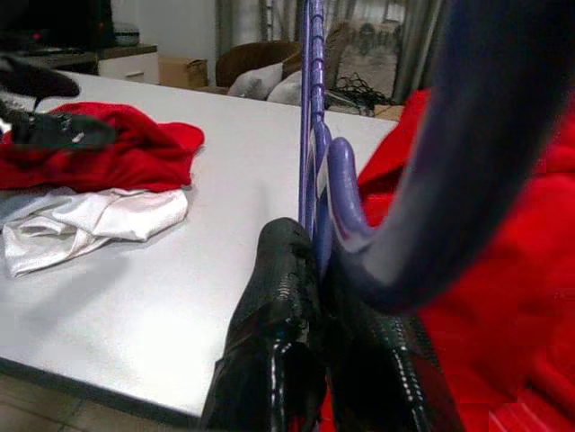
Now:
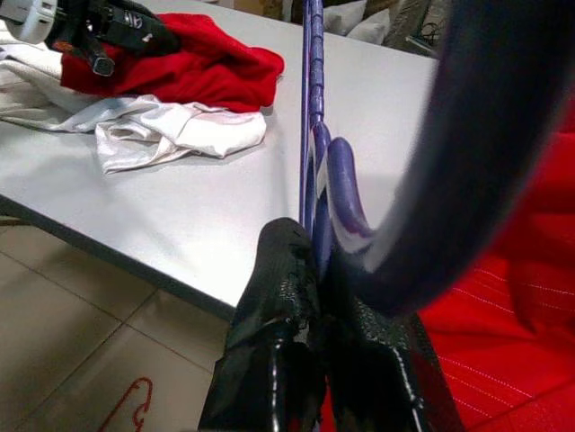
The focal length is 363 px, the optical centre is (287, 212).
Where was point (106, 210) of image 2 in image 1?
[16, 319]
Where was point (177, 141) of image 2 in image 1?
[94, 231]
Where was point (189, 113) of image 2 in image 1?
[106, 201]
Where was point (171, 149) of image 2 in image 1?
[88, 240]
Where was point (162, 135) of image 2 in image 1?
[77, 227]
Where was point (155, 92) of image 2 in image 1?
[69, 182]
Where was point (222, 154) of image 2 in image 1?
[144, 237]
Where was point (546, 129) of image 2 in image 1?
on the gripper
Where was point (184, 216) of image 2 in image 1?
[106, 310]
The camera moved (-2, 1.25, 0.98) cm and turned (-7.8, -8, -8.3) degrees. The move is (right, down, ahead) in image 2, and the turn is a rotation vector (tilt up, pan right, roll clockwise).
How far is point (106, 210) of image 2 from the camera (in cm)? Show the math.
In image 1: (16, 319)
Lens distortion: small
Corrected for the turn = (16, 319) rotated by (7.8, 8, 8.3) degrees = (85, 228)
Disparity in x = 85 - 106 = -21 px
Pixels from centre = 85 - 287 = -202 px
Depth = (focal length × move right - pixels from centre × move ahead) / disparity = (363 × (-2) - (-202) × 0.98) / (-21) = (-726 - (-197.96)) / (-21) = -528.04 / (-21) = 25.1 cm
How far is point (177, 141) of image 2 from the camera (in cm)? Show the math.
In image 1: (94, 231)
Lens distortion: small
Corrected for the turn = (94, 231) rotated by (7.8, 8, 8.3) degrees = (157, 159)
Disparity in x = 157 - 177 = -20 px
Pixels from centre = 157 - 287 = -130 px
Depth = (focal length × move right - pixels from centre × move ahead) / disparity = (363 × (-2) - (-130) × 0.98) / (-20) = (-726 - (-127.4)) / (-20) = -598.6 / (-20) = 29.9 cm
